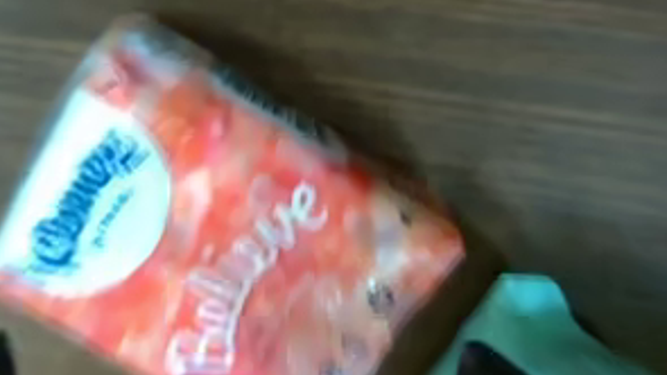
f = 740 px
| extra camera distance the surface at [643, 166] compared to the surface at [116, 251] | 3.4 centimeters |
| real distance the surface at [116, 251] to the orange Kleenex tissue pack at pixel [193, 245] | 1.3 centimeters |
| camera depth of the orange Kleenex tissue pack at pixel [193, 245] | 12.5 centimeters |
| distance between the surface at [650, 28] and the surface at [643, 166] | 2.8 centimeters |
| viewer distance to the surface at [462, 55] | 14.5 centimeters |
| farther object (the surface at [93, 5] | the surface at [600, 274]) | The surface at [600, 274] |
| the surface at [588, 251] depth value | 16.3 centimeters |
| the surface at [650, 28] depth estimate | 14.7 centimeters |
